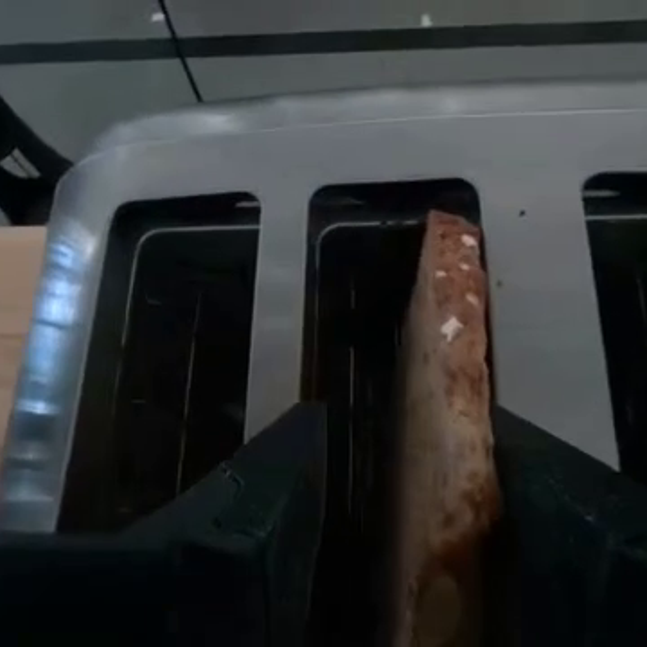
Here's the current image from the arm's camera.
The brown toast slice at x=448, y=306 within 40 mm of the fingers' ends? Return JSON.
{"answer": true}

